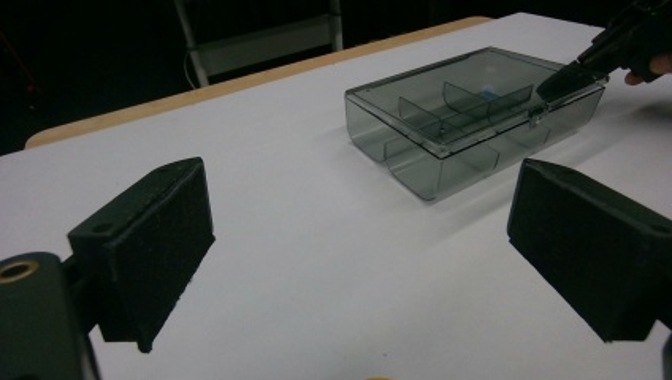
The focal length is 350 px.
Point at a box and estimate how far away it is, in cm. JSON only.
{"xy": [449, 121], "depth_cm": 30.6}
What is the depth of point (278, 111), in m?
0.397
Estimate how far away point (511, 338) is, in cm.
17.5
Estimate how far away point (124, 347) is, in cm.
18.6
